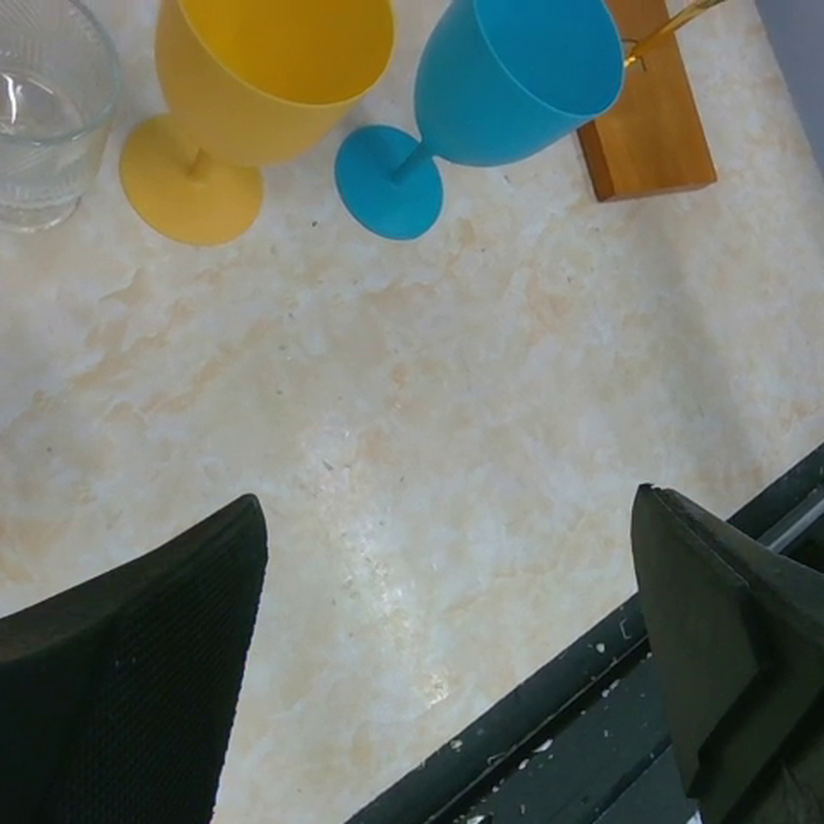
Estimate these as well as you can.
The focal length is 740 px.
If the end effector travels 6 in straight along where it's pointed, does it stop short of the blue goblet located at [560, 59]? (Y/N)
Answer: Y
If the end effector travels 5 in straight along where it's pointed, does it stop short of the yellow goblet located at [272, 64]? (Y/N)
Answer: Y
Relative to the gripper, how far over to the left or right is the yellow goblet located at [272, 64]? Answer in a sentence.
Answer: Measured sideways from the fingers, the position of the yellow goblet located at [272, 64] is 3.2 in to the left.
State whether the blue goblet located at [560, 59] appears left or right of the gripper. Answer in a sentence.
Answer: The side of the gripper that the blue goblet located at [560, 59] is on is the right.
